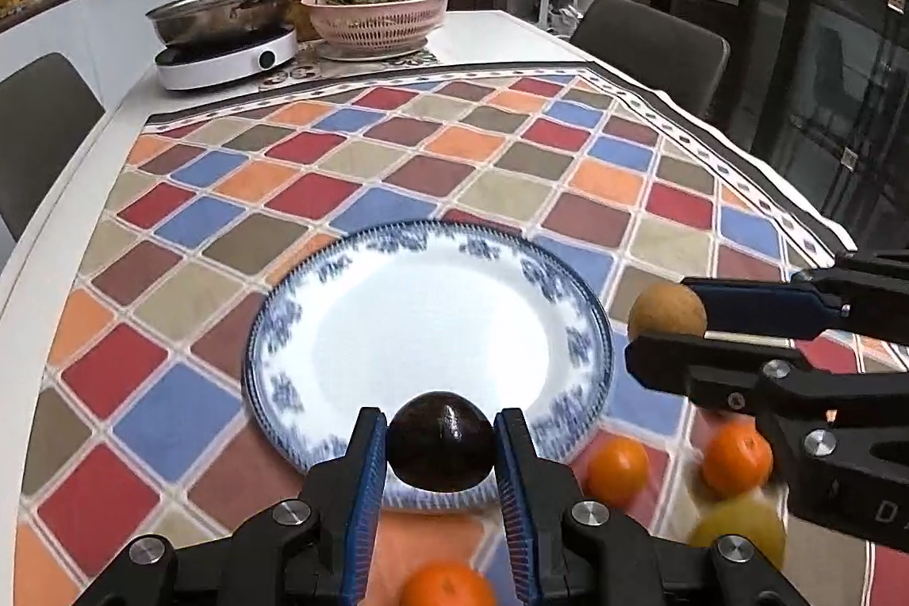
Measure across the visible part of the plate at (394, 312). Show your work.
Physical size ≈ 21.6 cm
Edge pixels: (248, 350), (610, 336)
Size in the image = √((610 − 248)² + (350 − 336)²) = 362 px
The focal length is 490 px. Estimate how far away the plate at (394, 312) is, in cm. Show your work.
Distance = focal length × physical size / size in the image = 490 × 21.6 / 362 = 29.2 cm
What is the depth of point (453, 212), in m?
0.396
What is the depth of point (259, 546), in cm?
6.9
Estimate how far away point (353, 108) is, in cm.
56.8
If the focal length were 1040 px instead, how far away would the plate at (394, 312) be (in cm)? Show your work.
Distance = focal length × physical size / size in the image = 1040 × 21.6 / 362 = 62.1 cm
